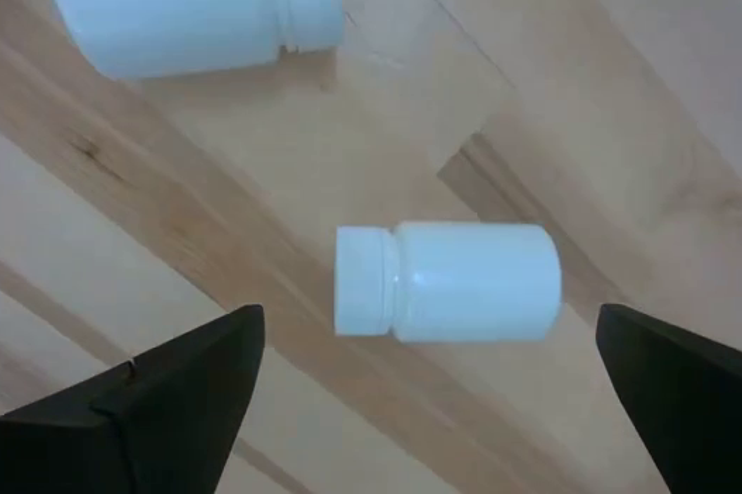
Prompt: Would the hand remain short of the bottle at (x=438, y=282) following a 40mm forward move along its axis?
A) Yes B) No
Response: B

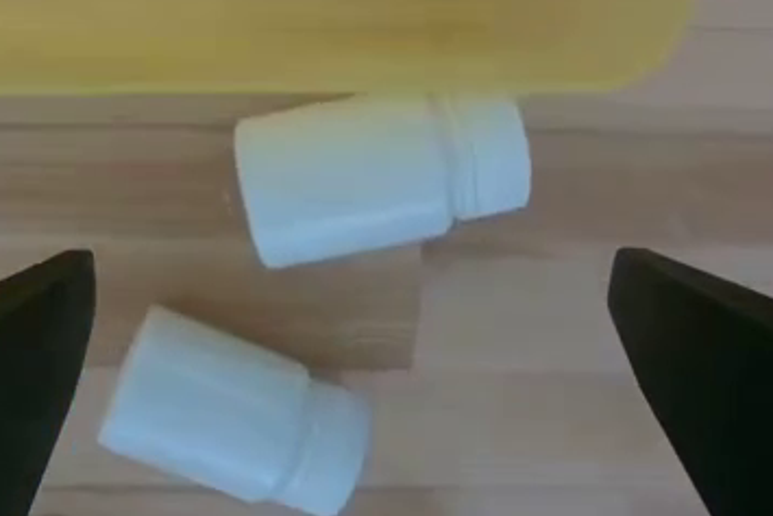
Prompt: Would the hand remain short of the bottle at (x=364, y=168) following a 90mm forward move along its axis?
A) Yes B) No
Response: B

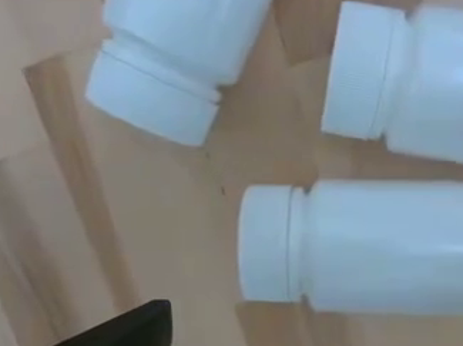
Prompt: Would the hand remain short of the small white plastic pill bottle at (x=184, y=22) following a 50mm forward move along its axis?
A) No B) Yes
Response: A

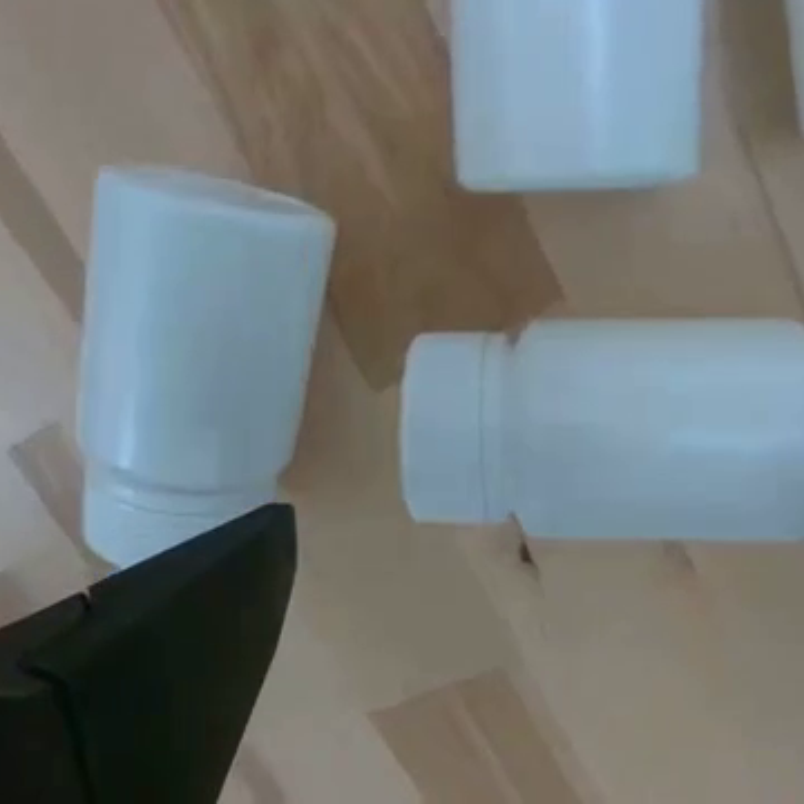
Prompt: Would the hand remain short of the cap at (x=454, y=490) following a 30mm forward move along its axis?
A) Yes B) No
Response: B

